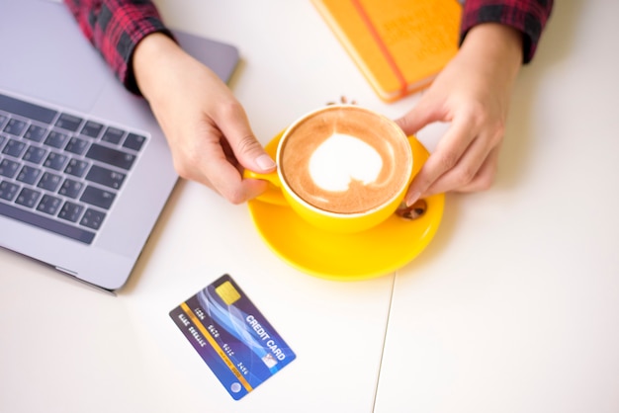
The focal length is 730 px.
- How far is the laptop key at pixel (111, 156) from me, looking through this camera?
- 23.4 inches or so.
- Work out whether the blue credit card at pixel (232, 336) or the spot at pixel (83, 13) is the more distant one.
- It's the spot at pixel (83, 13).
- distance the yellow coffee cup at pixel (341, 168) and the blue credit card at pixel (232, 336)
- They're about 5.9 inches apart.
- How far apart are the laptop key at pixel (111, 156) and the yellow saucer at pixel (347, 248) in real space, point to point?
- Somewhere around 8.2 inches.
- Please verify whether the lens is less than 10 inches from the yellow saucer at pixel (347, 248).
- Nope
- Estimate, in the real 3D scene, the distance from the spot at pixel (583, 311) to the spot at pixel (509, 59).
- It comes to 8.6 inches.
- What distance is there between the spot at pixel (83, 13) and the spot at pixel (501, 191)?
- Approximately 15.7 inches.
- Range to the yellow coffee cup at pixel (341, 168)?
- The yellow coffee cup at pixel (341, 168) sits about 22.0 inches away.
